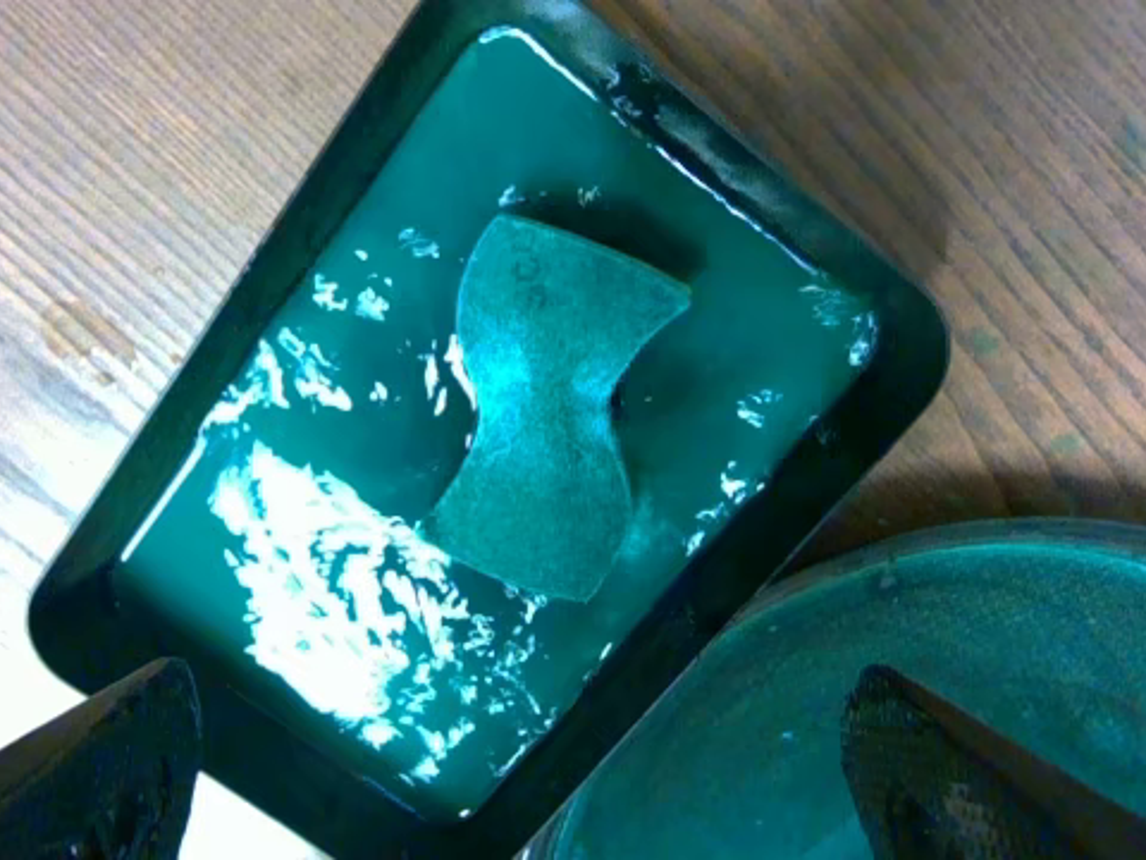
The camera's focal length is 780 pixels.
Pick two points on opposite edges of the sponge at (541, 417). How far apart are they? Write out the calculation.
Physical size ≈ 12.1 cm
Opposite edges: (498, 578), (589, 242)
Apparent size = √((589 - 498)² + (578 - 242)²) = 348 px
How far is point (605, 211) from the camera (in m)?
0.26
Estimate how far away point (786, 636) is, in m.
0.29
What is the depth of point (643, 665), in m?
0.29
